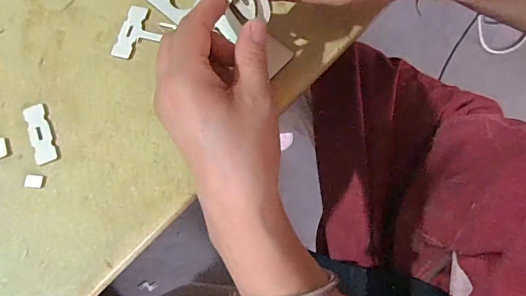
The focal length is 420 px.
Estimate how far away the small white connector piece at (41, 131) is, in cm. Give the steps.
Edge pixels: (33, 105), (49, 163)
True size ≈ 4.6 cm
Apparent size = √((49 - 33)² + (163 - 105)²) = 60 px
Depth = focal length · true size / apparent size = 420 · 4.6 / 60 = 32.2 cm
